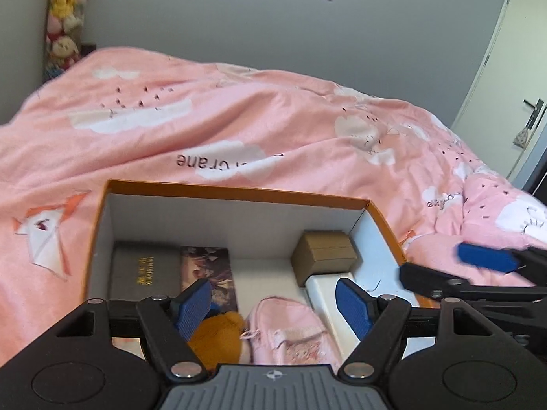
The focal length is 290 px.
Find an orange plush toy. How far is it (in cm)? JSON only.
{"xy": [217, 339], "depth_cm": 22.1}
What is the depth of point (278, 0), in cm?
152.0
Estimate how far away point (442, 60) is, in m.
1.86
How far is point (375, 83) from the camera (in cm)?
198.1
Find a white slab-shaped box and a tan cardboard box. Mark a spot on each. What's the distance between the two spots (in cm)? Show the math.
White slab-shaped box: pixel (327, 294), depth ≈ 32.9 cm
Tan cardboard box: pixel (325, 254), depth ≈ 33.4 cm
Gap across the image ≈ 4.6 cm
Depth gap = 33.4 - 32.9 = 0.5 cm
Total distance = √(gap across the image² + depth gap²) = √(4.6² + 0.5²) = 4.6 cm
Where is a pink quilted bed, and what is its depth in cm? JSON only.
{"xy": [233, 125], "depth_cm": 50.0}
